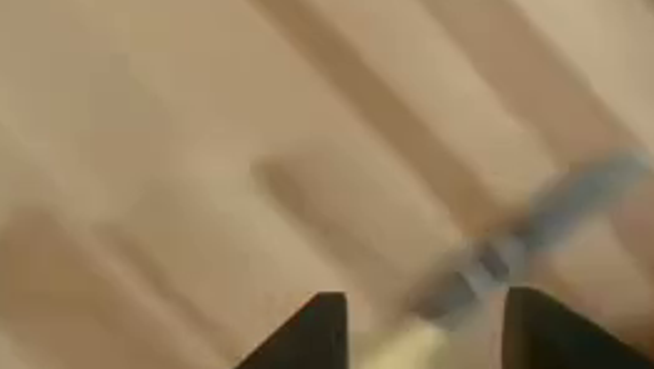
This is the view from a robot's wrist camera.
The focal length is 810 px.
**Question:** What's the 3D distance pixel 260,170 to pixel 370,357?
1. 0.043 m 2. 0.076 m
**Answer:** 2. 0.076 m

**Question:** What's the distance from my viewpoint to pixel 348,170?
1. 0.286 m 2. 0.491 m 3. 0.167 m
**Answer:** 1. 0.286 m

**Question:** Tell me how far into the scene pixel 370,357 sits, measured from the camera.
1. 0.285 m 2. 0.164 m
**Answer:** 1. 0.285 m

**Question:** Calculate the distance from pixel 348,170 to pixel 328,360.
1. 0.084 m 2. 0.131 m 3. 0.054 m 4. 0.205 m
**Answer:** 4. 0.205 m

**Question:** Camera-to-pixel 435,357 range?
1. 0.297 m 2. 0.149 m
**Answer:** 1. 0.297 m

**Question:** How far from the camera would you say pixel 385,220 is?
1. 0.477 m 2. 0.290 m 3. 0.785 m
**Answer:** 2. 0.290 m

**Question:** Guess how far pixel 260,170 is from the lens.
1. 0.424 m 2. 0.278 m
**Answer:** 2. 0.278 m

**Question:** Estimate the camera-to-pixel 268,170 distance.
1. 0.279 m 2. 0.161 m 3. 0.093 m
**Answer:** 1. 0.279 m

